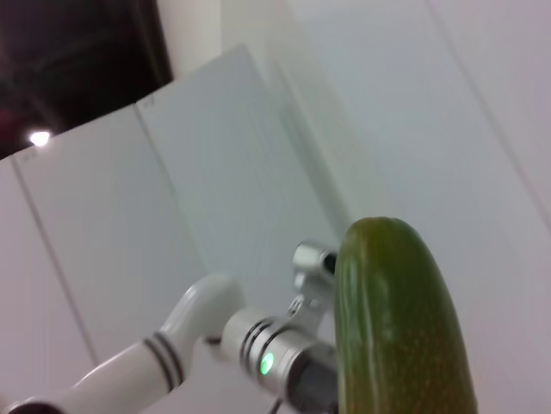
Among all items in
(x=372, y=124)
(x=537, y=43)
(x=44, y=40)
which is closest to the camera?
(x=537, y=43)

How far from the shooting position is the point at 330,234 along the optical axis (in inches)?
52.45

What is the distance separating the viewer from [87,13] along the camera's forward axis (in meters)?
4.138

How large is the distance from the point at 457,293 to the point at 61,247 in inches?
41.02

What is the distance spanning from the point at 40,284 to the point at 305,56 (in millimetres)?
917

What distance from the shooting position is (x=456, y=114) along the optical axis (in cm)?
65.4

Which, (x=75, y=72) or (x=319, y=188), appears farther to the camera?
(x=75, y=72)

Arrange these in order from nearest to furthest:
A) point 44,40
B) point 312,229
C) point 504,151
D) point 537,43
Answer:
point 537,43
point 504,151
point 312,229
point 44,40

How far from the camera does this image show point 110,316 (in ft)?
4.535

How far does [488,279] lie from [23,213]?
3.967 feet

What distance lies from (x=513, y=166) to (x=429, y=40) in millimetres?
185

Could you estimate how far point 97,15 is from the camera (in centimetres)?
417.2

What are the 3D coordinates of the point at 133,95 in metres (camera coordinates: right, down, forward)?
(-1.240, -0.953, 4.411)

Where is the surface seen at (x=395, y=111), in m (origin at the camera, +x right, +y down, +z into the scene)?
(0.176, -0.149, 0.804)

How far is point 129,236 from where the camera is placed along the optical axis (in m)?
1.413

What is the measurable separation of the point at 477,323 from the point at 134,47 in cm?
411.7

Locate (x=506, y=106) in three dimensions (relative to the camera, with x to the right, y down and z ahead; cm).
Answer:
(24.1, -10.9, 56.4)

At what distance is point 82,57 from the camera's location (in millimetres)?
4200

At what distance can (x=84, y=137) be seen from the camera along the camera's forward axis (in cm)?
147.1

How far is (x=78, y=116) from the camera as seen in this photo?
4.284 meters

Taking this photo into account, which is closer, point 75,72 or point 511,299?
point 511,299

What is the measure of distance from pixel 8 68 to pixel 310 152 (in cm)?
351.0

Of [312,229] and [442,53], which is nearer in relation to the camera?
[442,53]
